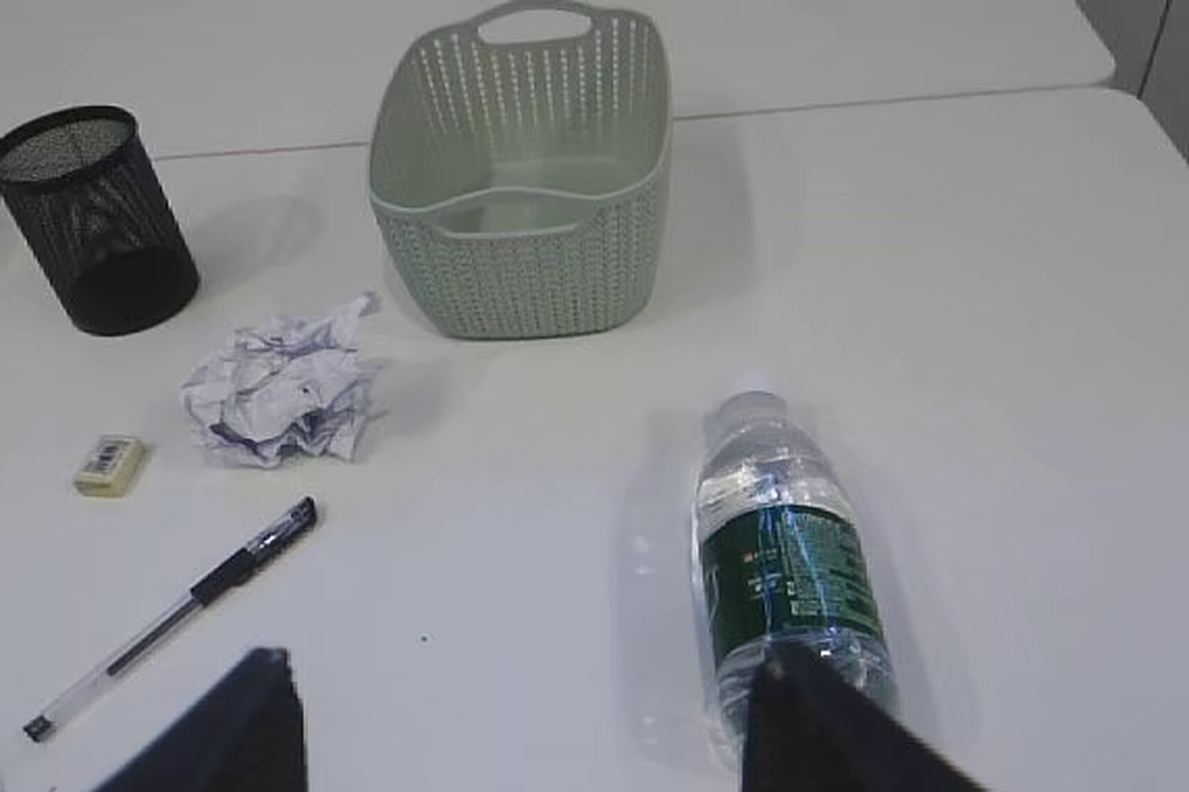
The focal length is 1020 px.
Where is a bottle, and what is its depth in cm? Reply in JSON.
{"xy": [776, 531], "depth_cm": 37.0}
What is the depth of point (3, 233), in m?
0.696
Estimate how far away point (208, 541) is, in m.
0.481
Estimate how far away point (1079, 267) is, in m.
0.535
